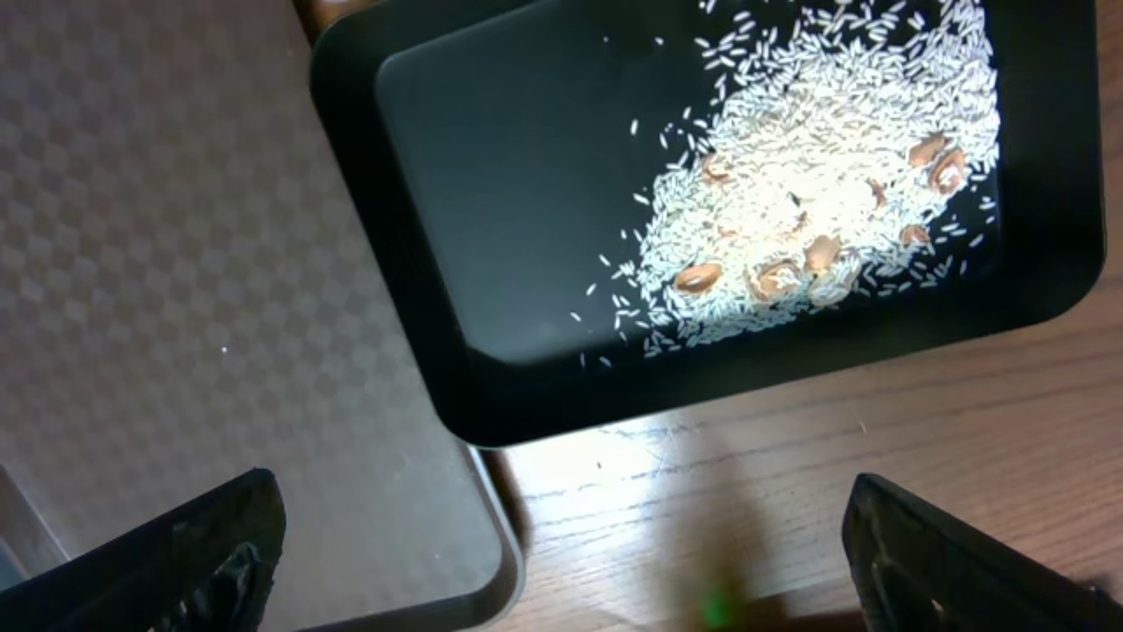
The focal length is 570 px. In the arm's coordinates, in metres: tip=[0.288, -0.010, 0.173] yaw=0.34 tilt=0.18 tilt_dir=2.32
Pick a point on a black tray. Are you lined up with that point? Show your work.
Black tray: at (493, 172)
Going straight down, the gripper lands at: (586, 286)
Error right in the image ≈ -0.043 m
Error up in the image ≈ 0.053 m
Image right, in the arm's axes = (cos(yaw), sin(yaw)) = (cos(0.34), sin(0.34)) = (0.943, 0.333)
Image up, in the arm's axes = (-sin(yaw), cos(yaw)) = (-0.333, 0.943)
Move = error right * image right + error up * image up = -0.043 * (0.943, 0.333) + 0.053 * (-0.333, 0.943) = (-0.058, 0.036) m
Target = tip + move = (0.288, -0.010) + (-0.058, 0.036) = (0.230, 0.026) m
Distance to move = sqrt((-0.058)^2 + 0.036^2) = 0.068 m
Lined up (within 0.02 m)? 0.068 >= 0.02, so no
